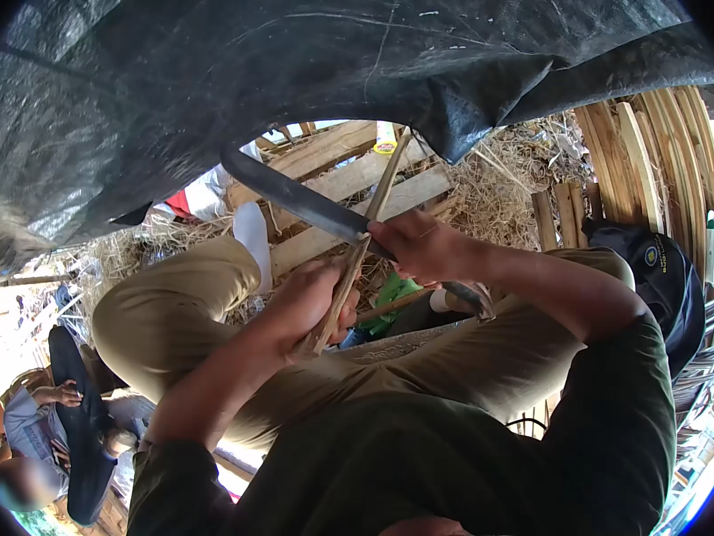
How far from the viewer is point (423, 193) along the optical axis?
73.9 centimetres

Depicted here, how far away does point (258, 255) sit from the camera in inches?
28.24

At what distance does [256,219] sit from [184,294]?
413 mm

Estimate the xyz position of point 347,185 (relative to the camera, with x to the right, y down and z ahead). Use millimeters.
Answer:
(-26, -234, 760)

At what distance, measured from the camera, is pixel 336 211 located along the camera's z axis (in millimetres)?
310

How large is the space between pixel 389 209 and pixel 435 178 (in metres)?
0.164

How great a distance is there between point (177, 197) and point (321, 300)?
59.7 cm

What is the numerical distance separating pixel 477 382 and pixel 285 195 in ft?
1.237

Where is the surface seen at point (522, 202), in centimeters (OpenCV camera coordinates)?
(72.0, -28.3, 101.4)

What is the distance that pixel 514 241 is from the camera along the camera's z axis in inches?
42.50

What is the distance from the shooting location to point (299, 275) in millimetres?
256

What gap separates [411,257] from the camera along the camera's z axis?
275 mm

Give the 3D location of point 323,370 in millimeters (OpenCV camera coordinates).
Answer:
(-55, 168, 427)

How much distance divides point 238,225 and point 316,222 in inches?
20.88

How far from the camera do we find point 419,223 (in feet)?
0.917

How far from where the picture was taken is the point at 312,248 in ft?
2.488

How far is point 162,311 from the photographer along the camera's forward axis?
0.311m
